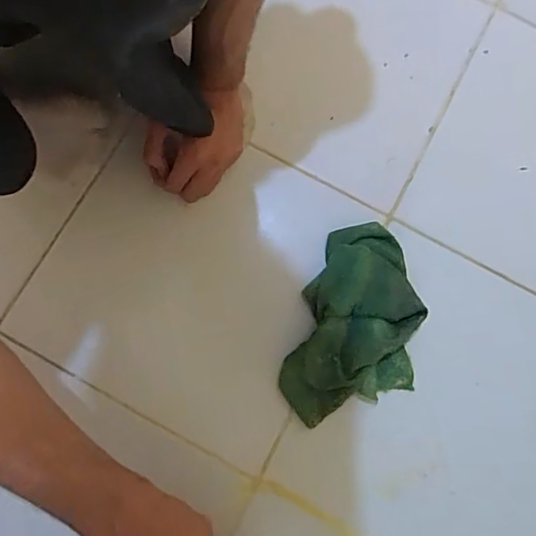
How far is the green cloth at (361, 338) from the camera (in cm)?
51.5
